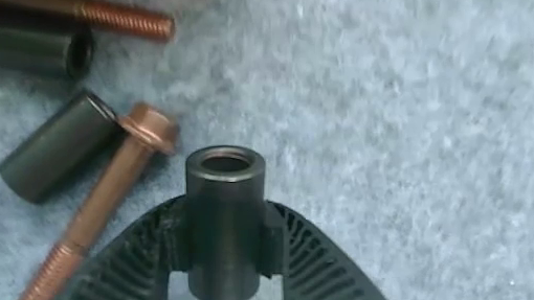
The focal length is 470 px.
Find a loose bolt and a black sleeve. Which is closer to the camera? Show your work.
Loose bolt: at (67, 4), depth ~ 15.0 cm
Black sleeve: at (222, 189), depth ~ 10.4 cm
Compare the depths: 10.4 < 15.0
Closer to the camera: black sleeve
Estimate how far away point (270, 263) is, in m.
0.113
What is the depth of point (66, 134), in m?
0.140
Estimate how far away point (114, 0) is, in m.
0.159
